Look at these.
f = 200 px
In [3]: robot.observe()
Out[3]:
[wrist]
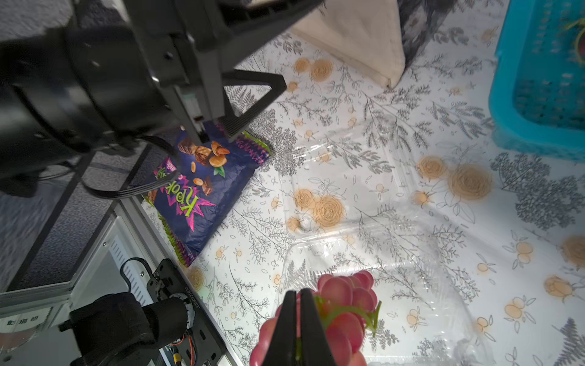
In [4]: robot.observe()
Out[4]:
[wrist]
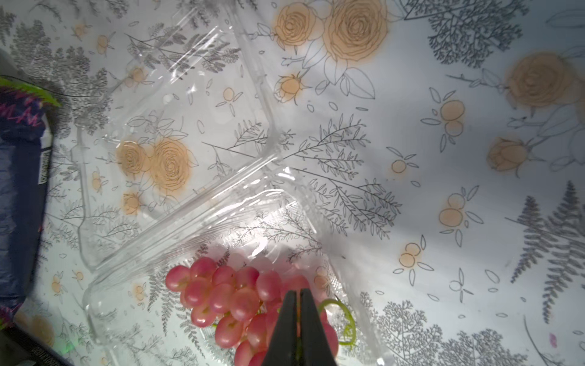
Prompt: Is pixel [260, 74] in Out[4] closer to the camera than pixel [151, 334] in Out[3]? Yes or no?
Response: Yes.

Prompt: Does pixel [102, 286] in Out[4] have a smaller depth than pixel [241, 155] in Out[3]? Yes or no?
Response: Yes.

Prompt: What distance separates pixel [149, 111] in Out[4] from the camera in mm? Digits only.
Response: 177

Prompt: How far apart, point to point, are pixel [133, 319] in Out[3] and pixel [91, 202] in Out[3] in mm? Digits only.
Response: 339

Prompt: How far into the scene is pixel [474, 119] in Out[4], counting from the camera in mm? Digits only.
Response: 122

